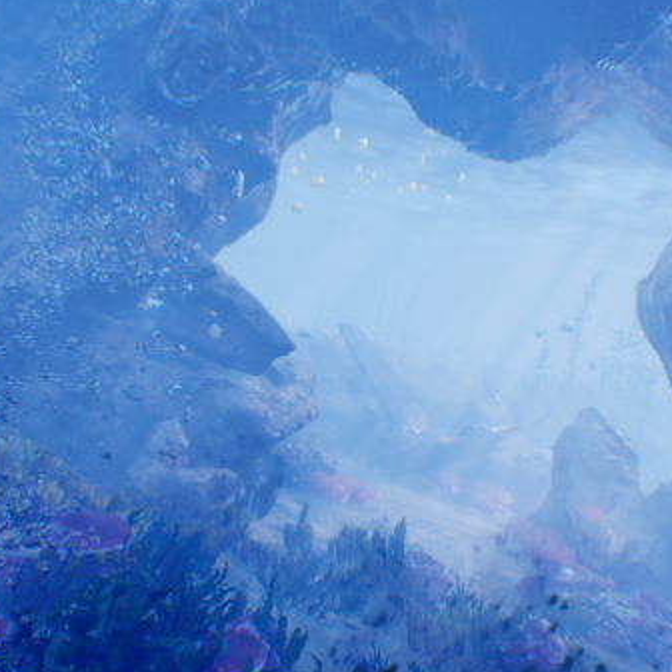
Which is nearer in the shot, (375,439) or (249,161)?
(249,161)

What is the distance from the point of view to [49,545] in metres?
7.07

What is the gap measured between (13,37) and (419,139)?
19.1 metres

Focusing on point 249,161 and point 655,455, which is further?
point 655,455

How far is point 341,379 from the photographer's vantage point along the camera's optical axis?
27936mm

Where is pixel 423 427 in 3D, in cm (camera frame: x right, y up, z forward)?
(361, -369, 2543)

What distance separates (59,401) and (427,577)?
780 centimetres

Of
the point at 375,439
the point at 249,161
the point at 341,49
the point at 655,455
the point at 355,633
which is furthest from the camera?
the point at 655,455

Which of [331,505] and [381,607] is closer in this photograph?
[381,607]

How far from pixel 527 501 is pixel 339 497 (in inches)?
324

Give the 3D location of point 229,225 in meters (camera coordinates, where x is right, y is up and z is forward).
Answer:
(-2.75, 2.93, 17.46)

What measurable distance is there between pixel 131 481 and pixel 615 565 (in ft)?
33.2

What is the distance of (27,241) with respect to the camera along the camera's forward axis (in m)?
13.2

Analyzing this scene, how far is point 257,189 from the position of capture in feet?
55.9

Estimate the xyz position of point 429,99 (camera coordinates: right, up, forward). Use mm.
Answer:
(2210, 5430, 14775)

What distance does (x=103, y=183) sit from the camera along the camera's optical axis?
13.0 m

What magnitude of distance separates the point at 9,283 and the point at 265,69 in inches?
245

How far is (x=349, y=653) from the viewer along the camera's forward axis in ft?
30.4

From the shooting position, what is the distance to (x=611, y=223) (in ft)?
126

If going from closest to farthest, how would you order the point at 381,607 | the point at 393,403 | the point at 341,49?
the point at 381,607, the point at 341,49, the point at 393,403

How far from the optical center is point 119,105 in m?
13.3

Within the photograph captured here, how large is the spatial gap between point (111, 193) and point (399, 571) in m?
9.06

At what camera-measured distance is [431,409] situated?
87.5 ft
